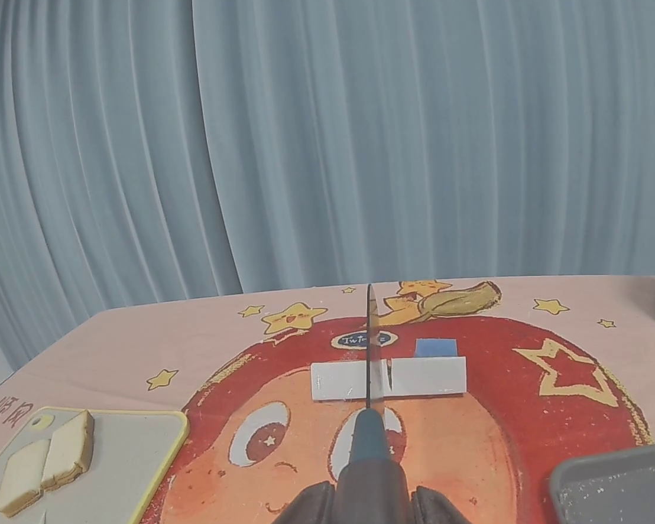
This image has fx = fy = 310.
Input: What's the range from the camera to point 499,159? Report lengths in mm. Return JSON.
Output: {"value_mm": 760}
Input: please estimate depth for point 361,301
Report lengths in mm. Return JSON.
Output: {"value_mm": 397}
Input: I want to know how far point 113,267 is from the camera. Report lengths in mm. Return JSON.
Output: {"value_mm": 1267}
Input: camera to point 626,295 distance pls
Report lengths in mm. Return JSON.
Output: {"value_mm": 279}
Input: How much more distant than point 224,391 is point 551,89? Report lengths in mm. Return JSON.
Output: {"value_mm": 409}
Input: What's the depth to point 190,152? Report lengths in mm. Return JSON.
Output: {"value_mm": 980}
